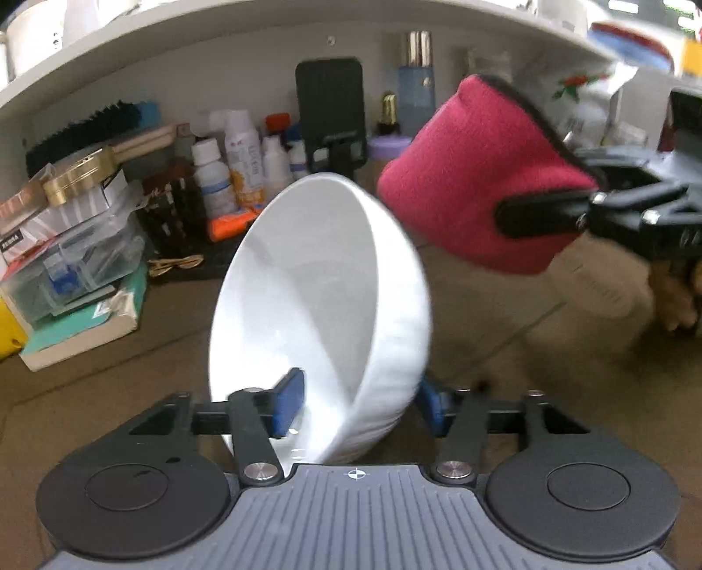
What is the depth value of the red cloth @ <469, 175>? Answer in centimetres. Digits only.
12.7

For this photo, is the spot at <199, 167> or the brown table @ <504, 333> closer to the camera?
brown table @ <504, 333>

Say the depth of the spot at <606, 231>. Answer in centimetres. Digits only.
10.3

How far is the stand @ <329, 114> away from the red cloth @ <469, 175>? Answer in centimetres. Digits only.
19.8

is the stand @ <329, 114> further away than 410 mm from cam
no

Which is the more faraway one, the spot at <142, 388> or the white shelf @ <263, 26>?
white shelf @ <263, 26>

